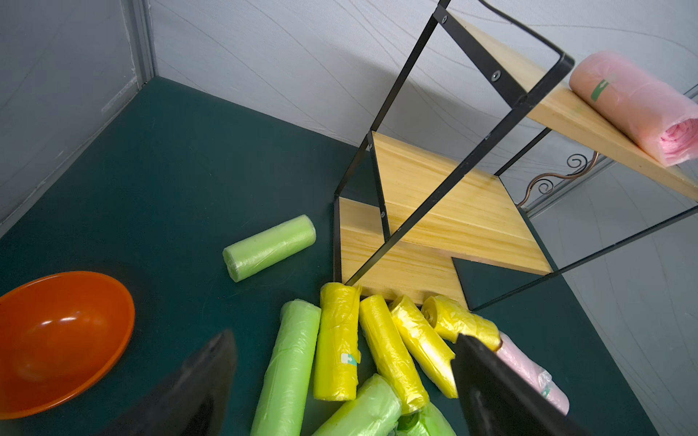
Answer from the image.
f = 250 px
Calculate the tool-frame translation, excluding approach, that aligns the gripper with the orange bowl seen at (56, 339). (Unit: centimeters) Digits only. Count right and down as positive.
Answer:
-28.4, 12.6
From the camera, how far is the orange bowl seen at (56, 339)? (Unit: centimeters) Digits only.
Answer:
24.0
